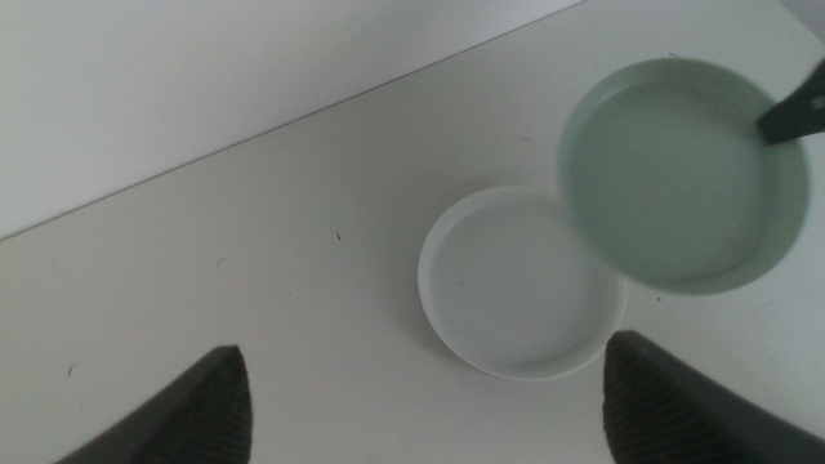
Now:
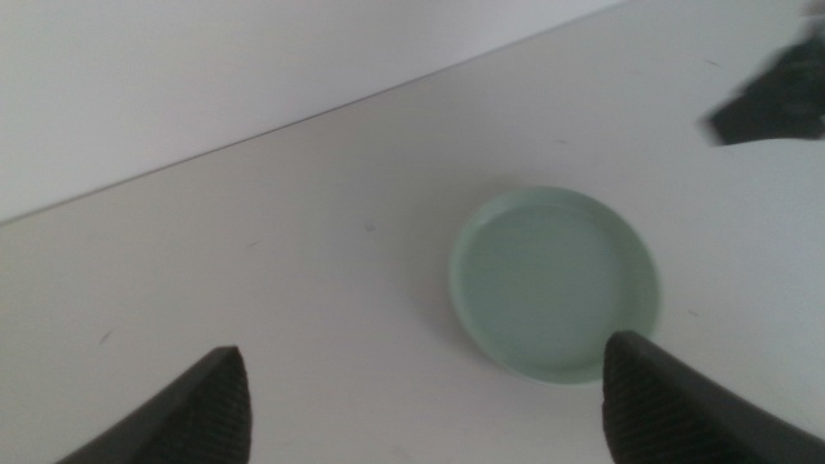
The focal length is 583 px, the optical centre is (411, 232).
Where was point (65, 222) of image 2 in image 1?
[28, 241]
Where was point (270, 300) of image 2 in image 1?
[240, 311]
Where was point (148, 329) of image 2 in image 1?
[117, 346]
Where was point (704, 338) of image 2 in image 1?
[669, 328]
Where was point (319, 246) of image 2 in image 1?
[288, 255]
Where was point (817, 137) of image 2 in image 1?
moved
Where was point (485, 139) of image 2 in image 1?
[450, 142]
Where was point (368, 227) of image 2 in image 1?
[336, 234]
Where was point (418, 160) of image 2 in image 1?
[384, 165]
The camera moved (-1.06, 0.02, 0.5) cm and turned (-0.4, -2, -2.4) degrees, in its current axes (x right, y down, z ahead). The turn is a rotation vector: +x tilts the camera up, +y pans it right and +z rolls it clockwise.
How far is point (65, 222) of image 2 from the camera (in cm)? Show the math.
Match in image 1: (28, 241)
Lens distortion: small
Without the rotation = (28, 241) rotated by (0.4, 2, 2.4) degrees = (57, 222)
Disparity in x = 57 - 65 = -8 px, too small to triangulate
Depth: about 58.3 cm
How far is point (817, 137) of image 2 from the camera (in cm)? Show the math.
Match in image 1: it moved, so can't triangulate
Depth: about 31.9 cm
